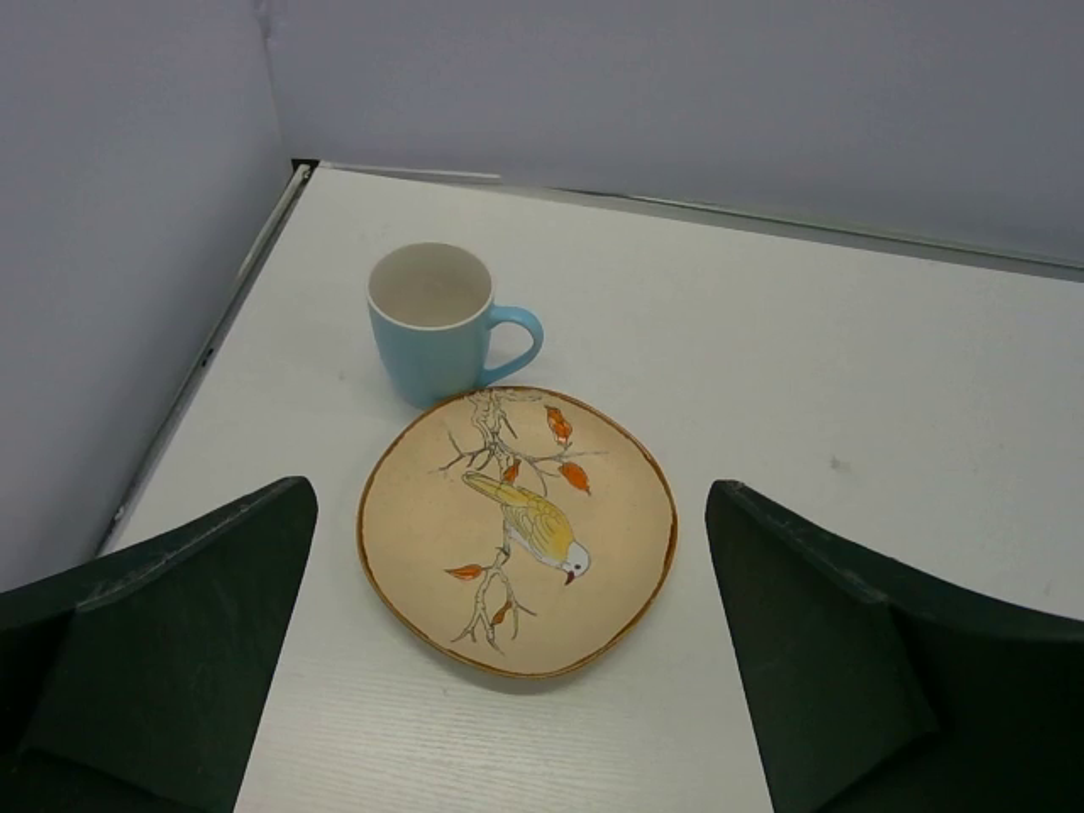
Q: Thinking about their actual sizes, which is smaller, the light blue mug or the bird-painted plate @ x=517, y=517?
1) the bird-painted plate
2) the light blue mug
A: 2
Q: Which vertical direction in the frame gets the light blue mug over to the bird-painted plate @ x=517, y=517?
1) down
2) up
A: 1
